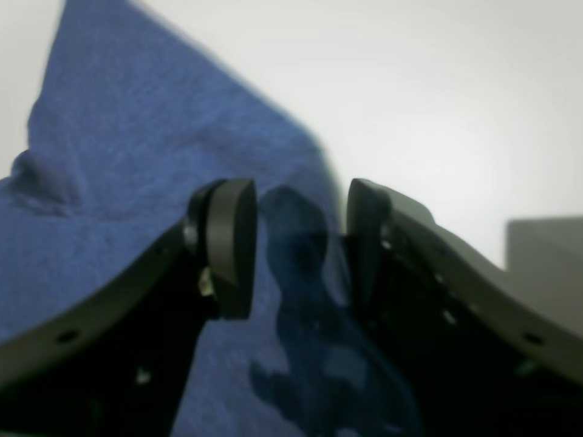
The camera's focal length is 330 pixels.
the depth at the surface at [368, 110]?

About 11.7 cm

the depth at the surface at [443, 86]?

About 10.1 cm

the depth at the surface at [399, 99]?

About 11.0 cm

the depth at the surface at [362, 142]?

About 11.8 cm

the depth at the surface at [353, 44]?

About 11.9 cm

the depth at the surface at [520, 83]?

About 8.9 cm

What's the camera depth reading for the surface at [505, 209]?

About 9.2 cm

